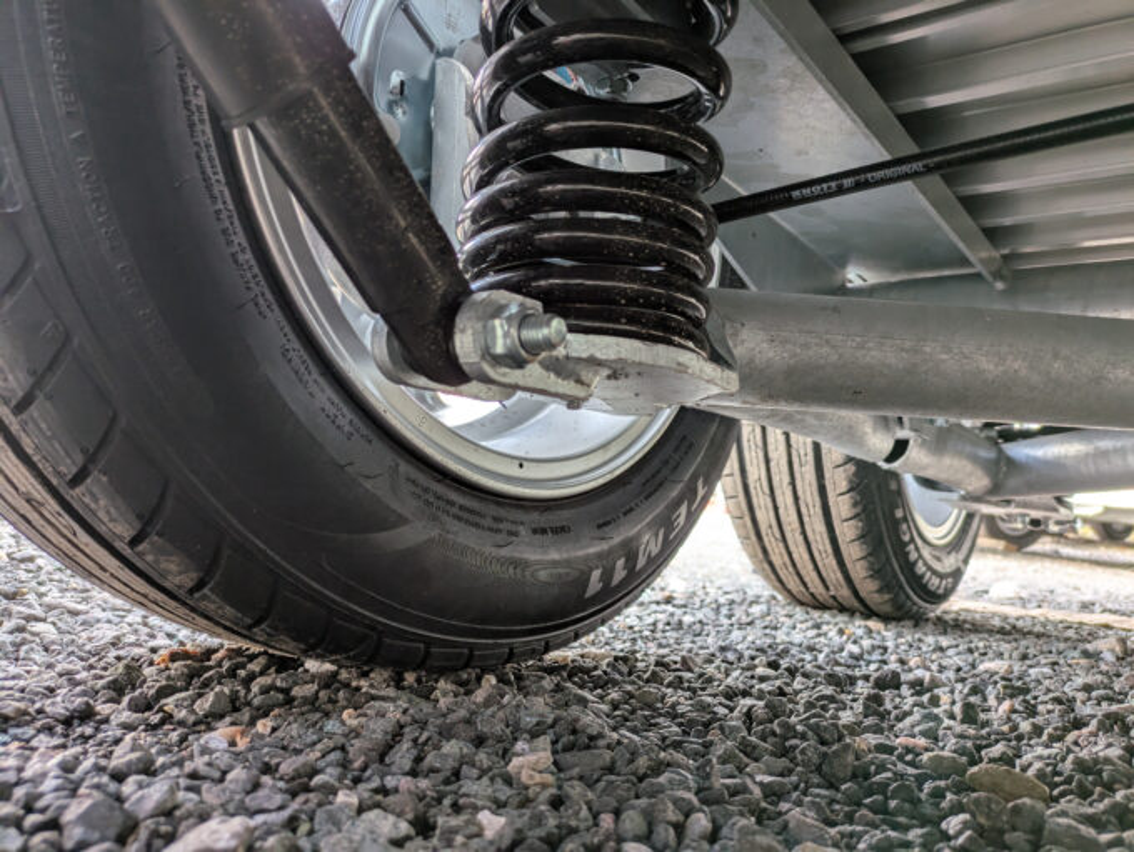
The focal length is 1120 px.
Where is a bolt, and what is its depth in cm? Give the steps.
Location: (522, 335)
Edges: (486, 340), (566, 329)
Size in the image = sqrt((566 - 486)^2 + (340 - 329)^2) = 81 px
True size: about 4.5 cm
Depth = focal length * true size / size in the image = 1120 * 4.5 / 81 = 62.2 cm
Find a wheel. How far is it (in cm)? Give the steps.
Location: (842, 527)
Edges: (726, 474), (959, 581)
Size in the image = sqrt((959 - 726)^2 + (581 - 474)^2) = 256 px
True size: about 29.3 cm
Depth = focal length * true size / size in the image = 1120 * 29.3 / 256 = 128.2 cm
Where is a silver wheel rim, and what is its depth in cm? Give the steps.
Location: (933, 512)
Edges: (903, 476), (954, 539)
Size in the image = sqrt((954 - 903)^2 + (539 - 476)^2) = 81 px
True size: about 10.9 cm
Depth = focal length * true size / size in the image = 1120 * 10.9 / 81 = 150.7 cm
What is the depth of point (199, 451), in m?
0.674
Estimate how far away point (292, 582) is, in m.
0.713
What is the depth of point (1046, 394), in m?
0.795
